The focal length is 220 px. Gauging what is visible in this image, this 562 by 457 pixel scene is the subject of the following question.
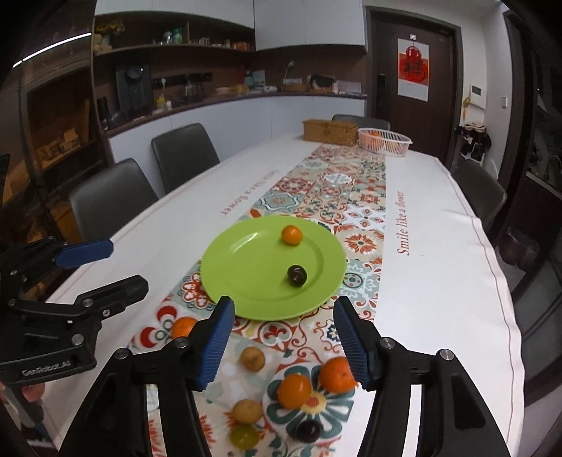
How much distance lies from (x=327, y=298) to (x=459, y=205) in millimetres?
548

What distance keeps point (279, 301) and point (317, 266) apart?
3.46 inches

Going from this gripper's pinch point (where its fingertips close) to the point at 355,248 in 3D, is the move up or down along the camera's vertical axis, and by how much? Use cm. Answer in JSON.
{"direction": "up", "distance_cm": 2.6}

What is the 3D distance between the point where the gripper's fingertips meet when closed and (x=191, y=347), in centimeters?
6.8

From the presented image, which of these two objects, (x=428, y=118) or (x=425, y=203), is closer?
(x=425, y=203)

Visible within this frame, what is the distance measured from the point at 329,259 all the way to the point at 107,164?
113.1cm

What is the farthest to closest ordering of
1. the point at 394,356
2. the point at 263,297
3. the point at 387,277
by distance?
the point at 387,277, the point at 263,297, the point at 394,356

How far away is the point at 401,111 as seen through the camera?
170.8 centimetres

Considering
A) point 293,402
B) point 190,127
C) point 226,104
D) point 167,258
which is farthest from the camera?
point 226,104

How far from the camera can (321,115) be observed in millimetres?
1708

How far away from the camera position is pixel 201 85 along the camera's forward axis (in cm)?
133.0

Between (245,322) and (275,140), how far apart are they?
0.981 m

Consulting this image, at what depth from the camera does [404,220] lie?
427mm

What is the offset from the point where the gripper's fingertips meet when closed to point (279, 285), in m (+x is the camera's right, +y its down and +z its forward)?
(-0.009, 0.025, 0.173)

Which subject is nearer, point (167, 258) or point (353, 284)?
point (353, 284)

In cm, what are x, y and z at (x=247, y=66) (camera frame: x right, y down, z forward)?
(-40.8, -195.8, 180.3)

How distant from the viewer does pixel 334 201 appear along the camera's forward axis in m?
0.494

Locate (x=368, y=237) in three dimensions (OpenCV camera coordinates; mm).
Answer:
(157, -9, 386)

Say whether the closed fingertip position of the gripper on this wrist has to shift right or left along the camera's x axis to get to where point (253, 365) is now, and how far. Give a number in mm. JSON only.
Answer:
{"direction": "left", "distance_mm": 34}

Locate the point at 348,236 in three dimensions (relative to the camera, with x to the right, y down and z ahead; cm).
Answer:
(11.8, -1.0, 39.0)

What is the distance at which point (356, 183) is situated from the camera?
1.876 ft

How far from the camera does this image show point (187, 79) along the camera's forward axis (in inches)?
49.91

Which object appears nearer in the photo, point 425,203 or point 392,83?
point 425,203

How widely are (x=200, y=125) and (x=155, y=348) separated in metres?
1.234

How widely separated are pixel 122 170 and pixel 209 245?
2.422ft

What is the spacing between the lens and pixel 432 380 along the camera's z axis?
56 millimetres

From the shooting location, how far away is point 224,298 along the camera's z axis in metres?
0.116
